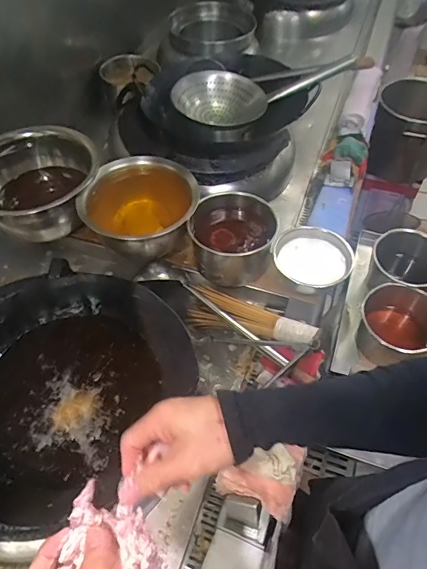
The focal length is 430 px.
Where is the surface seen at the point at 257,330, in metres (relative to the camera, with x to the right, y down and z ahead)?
(0.089, 0.094, 0.866)

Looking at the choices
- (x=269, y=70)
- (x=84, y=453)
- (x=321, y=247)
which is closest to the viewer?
(x=84, y=453)

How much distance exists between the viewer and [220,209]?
0.96 m

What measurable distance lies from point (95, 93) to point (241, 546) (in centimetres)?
130.2

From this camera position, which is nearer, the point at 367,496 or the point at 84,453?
the point at 367,496

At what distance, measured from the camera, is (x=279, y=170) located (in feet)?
4.23

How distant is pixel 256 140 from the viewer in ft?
3.68

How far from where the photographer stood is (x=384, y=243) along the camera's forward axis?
94.0 centimetres

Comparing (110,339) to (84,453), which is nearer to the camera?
(84,453)

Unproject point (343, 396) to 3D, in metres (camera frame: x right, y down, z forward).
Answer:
(0.127, 0.110, 0.414)

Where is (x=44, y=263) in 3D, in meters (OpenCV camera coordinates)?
(-0.422, -0.052, 1.069)

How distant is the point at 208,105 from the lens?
3.995 ft

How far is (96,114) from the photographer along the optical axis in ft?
4.57

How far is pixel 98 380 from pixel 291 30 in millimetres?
1711

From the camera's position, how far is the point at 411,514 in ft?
1.14

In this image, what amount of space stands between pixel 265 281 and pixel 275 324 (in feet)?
0.49

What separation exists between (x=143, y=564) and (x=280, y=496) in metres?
0.37

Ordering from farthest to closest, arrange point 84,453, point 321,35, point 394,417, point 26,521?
point 321,35
point 84,453
point 26,521
point 394,417

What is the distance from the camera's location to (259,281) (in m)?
0.97

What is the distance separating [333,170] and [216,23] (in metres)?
0.89

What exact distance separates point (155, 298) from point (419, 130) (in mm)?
1174

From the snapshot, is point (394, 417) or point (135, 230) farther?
point (135, 230)

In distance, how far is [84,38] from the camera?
5.262 feet
